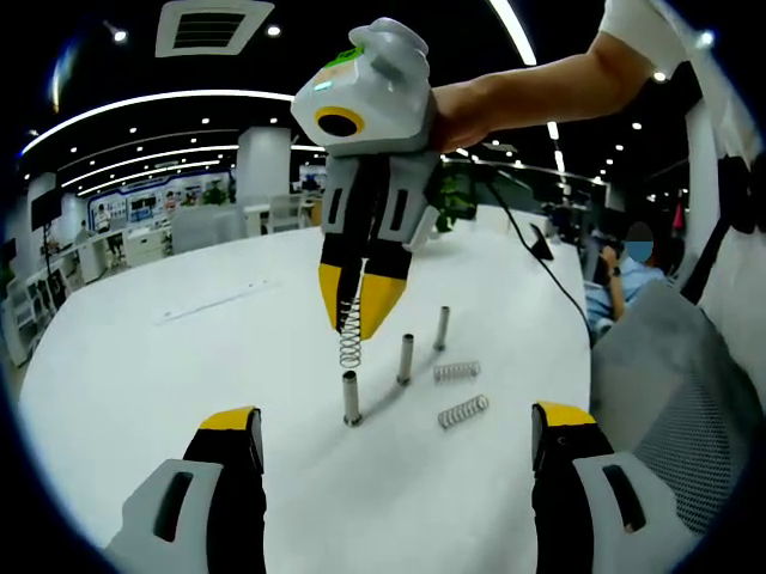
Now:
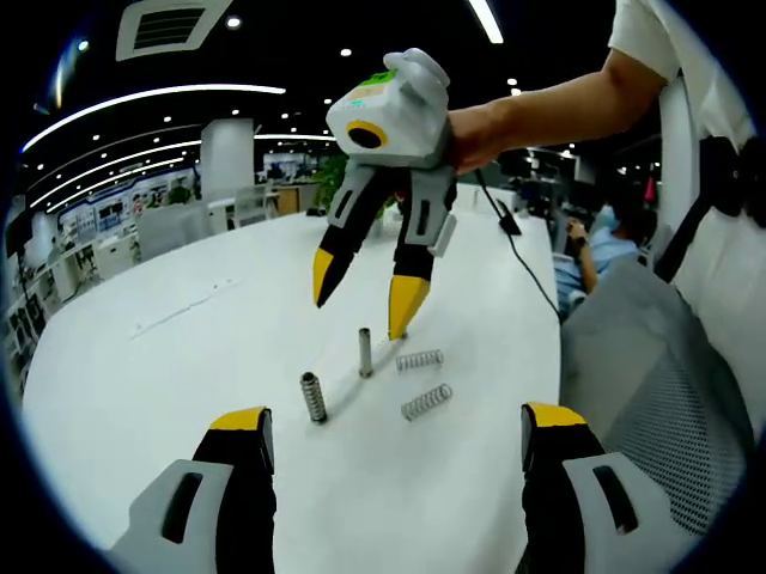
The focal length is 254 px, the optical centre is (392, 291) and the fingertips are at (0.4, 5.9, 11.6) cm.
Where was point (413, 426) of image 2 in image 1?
[446, 434]
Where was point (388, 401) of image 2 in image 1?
[423, 408]
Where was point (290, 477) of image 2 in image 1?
[314, 477]
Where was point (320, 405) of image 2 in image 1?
[356, 407]
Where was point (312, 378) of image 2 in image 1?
[354, 377]
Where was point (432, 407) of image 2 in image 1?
[469, 417]
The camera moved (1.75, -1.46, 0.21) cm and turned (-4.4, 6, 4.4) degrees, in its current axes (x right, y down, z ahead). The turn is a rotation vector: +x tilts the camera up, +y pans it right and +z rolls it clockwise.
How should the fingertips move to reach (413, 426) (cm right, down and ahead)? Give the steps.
Same point in image 1: (446, 434)
Lens distortion: too large to triangulate
Estimated depth ≈ 21.0 cm
Right of the camera ≈ 2.0 cm
Down from the camera ≈ 12.4 cm
Offset = (right, down, depth) - fingertips = (2.0, 12.4, 21.0) - (0.4, 5.9, 11.6) = (1.6, 6.5, 9.4) cm
Between the fingers? no
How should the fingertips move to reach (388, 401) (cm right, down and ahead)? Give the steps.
Same point in image 1: (423, 408)
Lens distortion: too large to triangulate
Estimated depth ≈ 23.6 cm
Right of the camera ≈ -0.4 cm
Down from the camera ≈ 10.9 cm
Offset = (right, down, depth) - fingertips = (-0.4, 10.9, 23.6) - (0.4, 5.9, 11.6) = (-0.8, 5.0, 12.0) cm
Between the fingers? no
